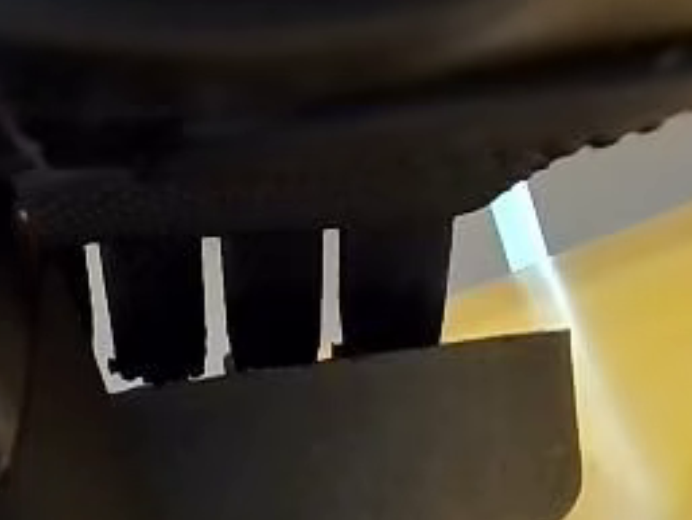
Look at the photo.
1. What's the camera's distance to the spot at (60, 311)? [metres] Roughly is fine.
0.06 m
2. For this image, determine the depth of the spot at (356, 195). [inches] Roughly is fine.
3 in
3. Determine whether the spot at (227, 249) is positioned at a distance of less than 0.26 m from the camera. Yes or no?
Yes
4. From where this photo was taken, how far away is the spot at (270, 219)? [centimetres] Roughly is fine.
8 cm
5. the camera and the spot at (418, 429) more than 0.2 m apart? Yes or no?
No
